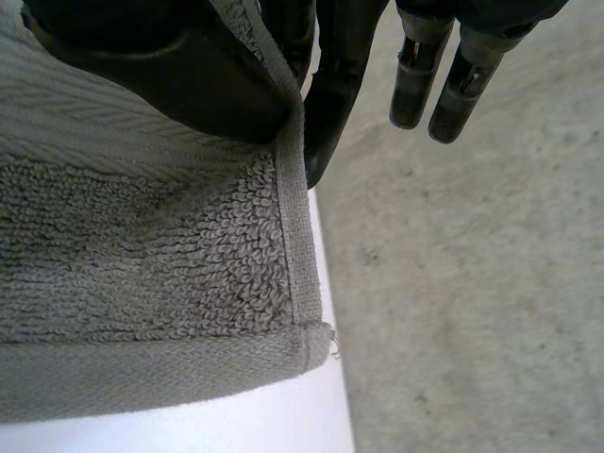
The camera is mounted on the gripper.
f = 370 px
Would the surface at (522,290) be farther from the viewpoint than the surface at (327,255)?
no

Give me the range from the camera to the surface at (444,201).
52.8 cm.

The surface at (357,175): less than 110 cm from camera?
yes

